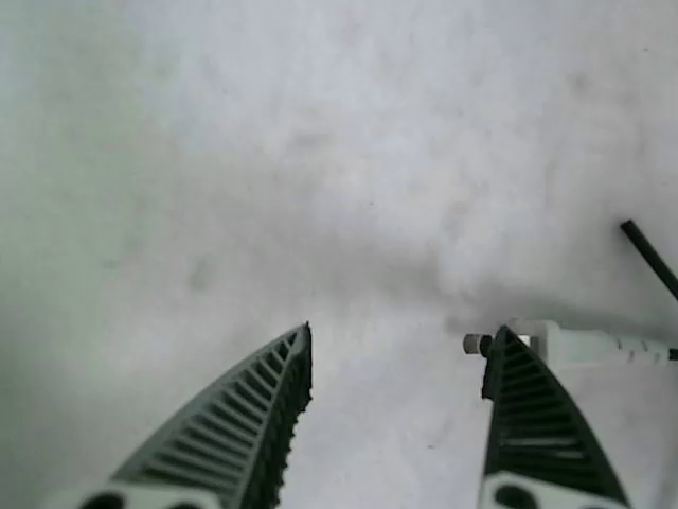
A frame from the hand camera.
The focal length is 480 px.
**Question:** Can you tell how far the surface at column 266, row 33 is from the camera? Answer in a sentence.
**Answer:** From where the picture was taken, the surface at column 266, row 33 is about 13.3 centimetres away.

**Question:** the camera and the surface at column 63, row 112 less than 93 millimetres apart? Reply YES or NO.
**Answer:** NO

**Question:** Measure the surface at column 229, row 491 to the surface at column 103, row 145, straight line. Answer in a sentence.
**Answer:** The surface at column 229, row 491 and the surface at column 103, row 145 are 10.7 centimetres apart.

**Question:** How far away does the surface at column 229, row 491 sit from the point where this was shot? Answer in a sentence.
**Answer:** The surface at column 229, row 491 is at a depth of 7.5 centimetres.

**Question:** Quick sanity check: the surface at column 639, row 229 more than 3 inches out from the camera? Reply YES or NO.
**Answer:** YES

